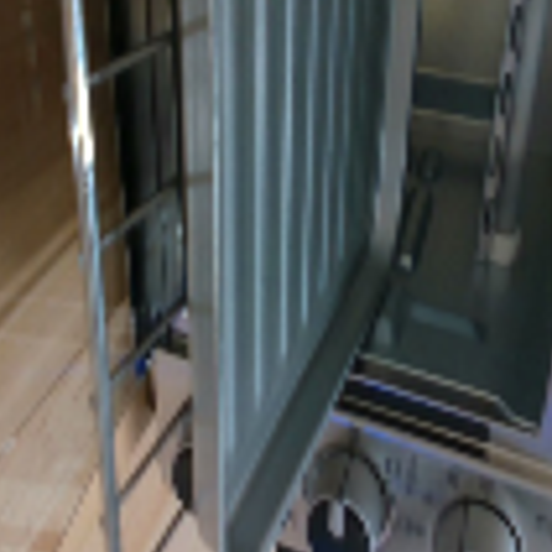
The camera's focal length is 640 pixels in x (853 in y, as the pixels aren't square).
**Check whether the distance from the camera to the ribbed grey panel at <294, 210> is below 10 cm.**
No

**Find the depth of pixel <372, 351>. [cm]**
About 29.7 cm

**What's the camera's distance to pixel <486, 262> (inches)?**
About 13.8 in

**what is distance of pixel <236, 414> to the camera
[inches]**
About 7.6 in

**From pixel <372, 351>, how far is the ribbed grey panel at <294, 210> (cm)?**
About 9.6 cm

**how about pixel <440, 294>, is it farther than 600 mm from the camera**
No

